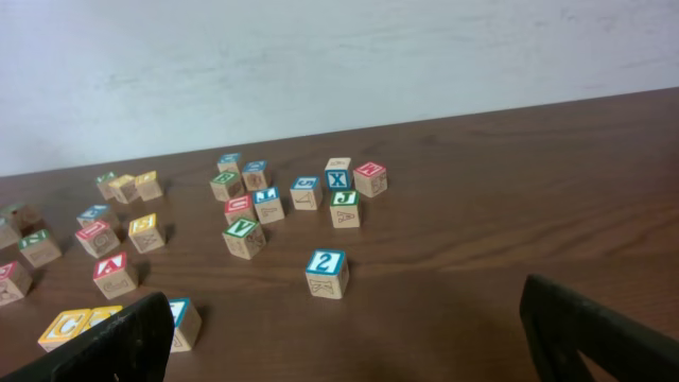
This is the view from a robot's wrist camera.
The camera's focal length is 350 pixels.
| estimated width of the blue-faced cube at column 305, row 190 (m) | 0.04 |
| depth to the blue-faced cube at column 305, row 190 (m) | 0.41 |
